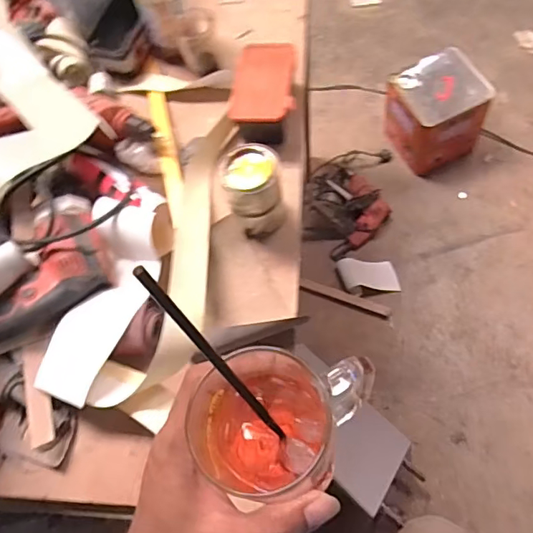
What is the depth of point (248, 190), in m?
0.608
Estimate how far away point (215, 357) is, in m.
0.253
